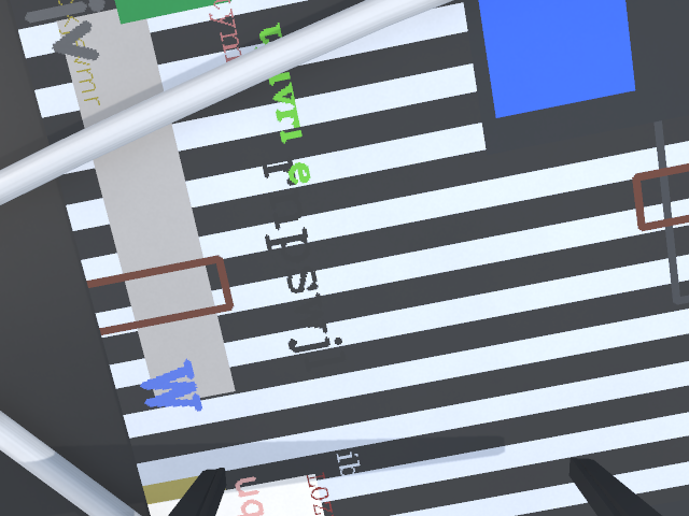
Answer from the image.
The side offset from the fingertips to the spot at pixel (255, 450) works out to 35 mm left.
Measured sideways from the fingers, the position of the spot at pixel (328, 302) is 16 mm left.
The spot at pixel (350, 110) is located 84 mm from the end effector's fingertips.
Moving straight along its axis, the tool tip reaches the level of the spot at pixel (255, 450) after 11 mm.
In the gripper frame, the vertical correction needed to align with the spot at pixel (328, 302) is 37 mm up.
In the pointing direction, the distance still to close between the jaws and the spot at pixel (328, 302) is 13 mm.
